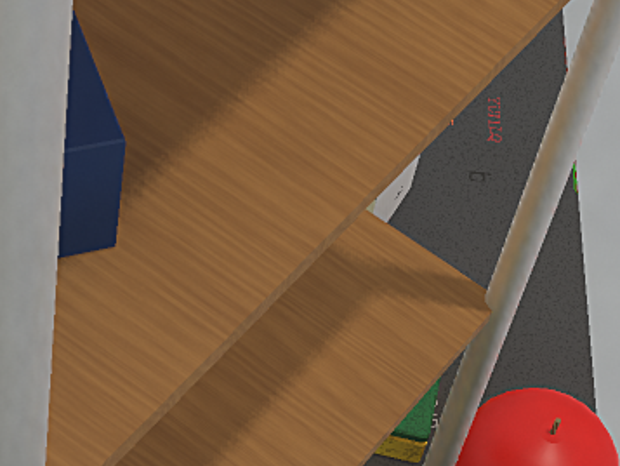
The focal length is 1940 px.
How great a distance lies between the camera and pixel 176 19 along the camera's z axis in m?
0.505

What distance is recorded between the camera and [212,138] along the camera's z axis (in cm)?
48.3

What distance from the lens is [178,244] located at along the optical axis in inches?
18.18

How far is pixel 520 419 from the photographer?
0.843m

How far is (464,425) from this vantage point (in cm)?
77.1

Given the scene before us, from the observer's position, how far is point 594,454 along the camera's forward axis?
84.1 cm

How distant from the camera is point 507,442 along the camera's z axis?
838 millimetres
